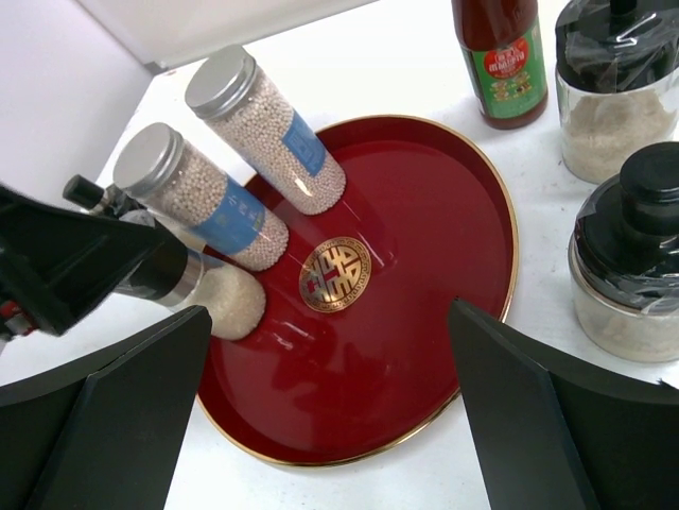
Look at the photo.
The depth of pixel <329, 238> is 37.7 cm.
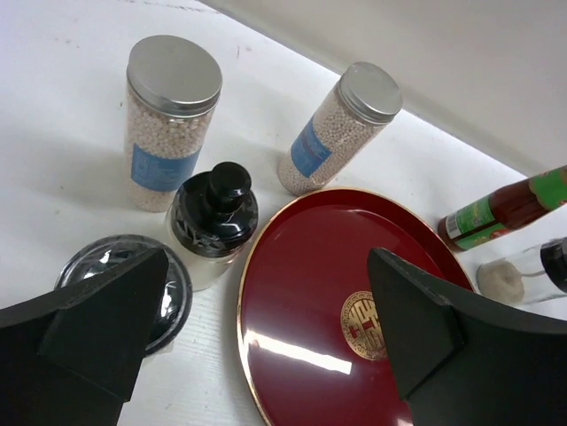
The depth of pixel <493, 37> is 47.5 cm.
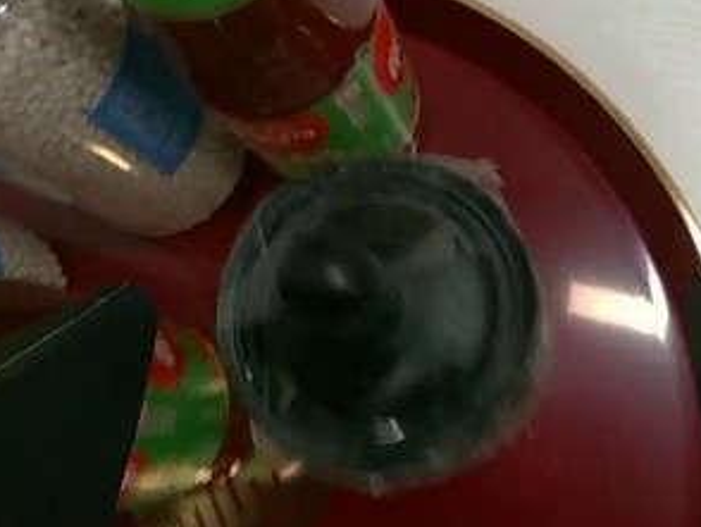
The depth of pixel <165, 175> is 26.4 cm.
